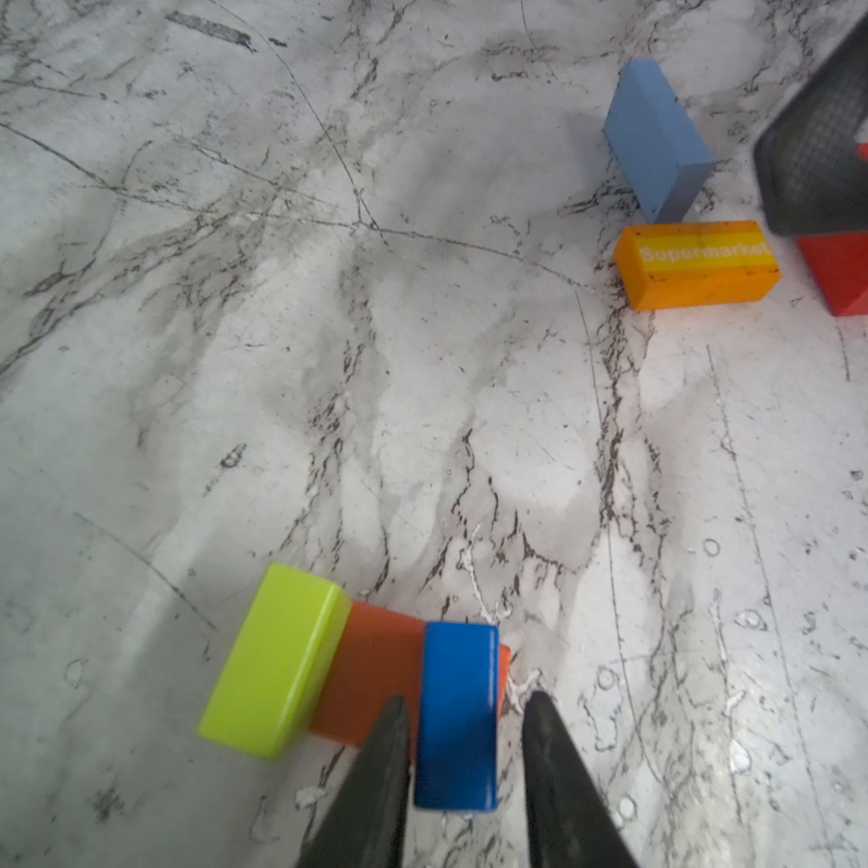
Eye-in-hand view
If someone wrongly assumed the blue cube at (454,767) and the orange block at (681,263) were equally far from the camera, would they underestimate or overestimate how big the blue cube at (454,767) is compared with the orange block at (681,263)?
overestimate
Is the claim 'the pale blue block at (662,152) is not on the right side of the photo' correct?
no
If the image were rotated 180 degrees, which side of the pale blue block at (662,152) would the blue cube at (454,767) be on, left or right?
right
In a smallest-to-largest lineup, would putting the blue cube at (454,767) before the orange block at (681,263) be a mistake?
no
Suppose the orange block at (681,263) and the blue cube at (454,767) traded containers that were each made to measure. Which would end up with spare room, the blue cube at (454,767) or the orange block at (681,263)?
the blue cube
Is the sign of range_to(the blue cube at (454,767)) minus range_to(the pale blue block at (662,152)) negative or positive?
negative
